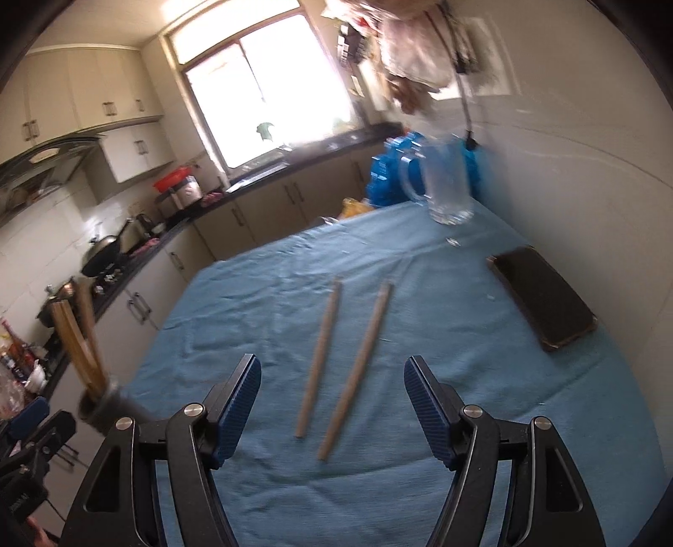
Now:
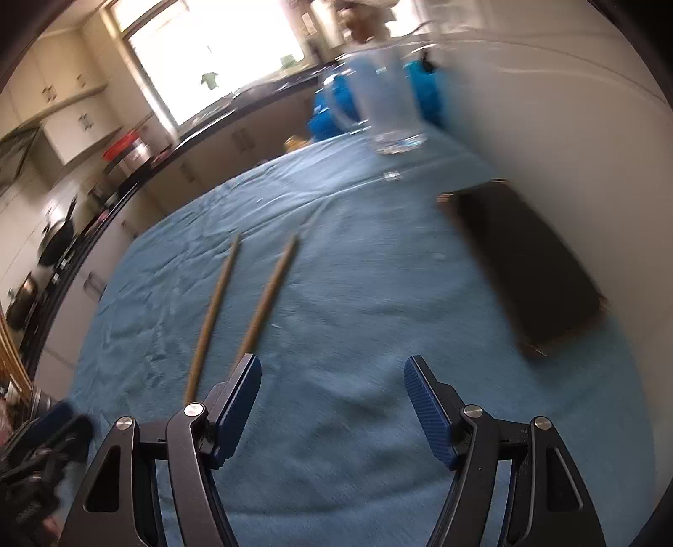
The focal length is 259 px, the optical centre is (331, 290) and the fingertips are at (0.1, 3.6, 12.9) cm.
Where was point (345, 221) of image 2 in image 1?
[425, 274]
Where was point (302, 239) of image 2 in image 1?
[394, 284]
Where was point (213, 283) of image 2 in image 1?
[319, 311]
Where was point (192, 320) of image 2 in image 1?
[303, 337]
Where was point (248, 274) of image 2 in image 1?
[353, 306]
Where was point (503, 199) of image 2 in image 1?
[530, 259]
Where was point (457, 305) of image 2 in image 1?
[505, 324]
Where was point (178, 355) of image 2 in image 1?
[292, 362]
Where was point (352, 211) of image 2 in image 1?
[429, 267]
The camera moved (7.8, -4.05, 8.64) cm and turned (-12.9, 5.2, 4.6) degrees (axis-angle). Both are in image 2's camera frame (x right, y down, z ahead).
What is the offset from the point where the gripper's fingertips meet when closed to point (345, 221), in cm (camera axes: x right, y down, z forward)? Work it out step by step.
Same point in image 1: (425, 274)
Lens distortion: too large to triangulate
Estimated depth ~ 24.3 cm
Right of the camera = (x - centre x) * depth / focal length = (345 - 331) * 24.3 / 259 = 1.3 cm
Down from the camera = (y - centre y) * depth / focal length = (221 - 290) * 24.3 / 259 = -6.5 cm
Offset = (right, down, depth) - fingertips = (1.3, -6.5, 24.3) - (0.1, 3.6, 12.9) = (1.2, -10.1, 11.4) cm
Between the fingers? no
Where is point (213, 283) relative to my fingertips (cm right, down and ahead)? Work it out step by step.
Same point in image 1: (319, 311)
Lens distortion: too large to triangulate
Estimated depth ~ 25.6 cm
Right of the camera ~ -12.6 cm
Down from the camera ~ -0.8 cm
Offset = (right, down, depth) - fingertips = (-12.6, -0.8, 25.6) - (0.1, 3.6, 12.9) = (-12.7, -4.4, 12.7) cm
Between the fingers? no
